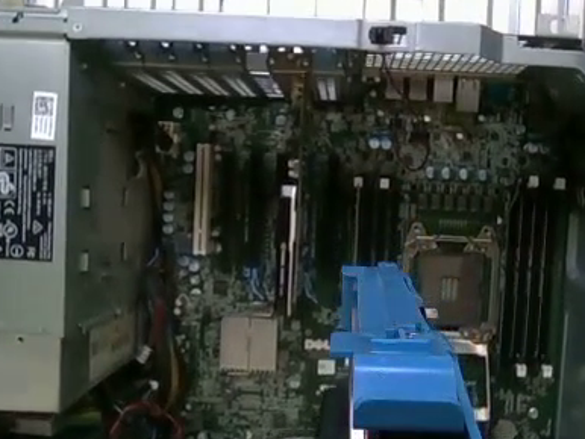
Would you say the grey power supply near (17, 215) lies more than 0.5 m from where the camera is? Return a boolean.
False
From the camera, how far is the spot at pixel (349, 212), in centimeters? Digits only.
47.2
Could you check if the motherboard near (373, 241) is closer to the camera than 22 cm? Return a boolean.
False
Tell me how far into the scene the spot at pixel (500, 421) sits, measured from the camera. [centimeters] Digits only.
47.0
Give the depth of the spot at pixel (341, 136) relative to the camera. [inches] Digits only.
18.6
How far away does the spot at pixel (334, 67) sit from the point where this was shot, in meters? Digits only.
0.361
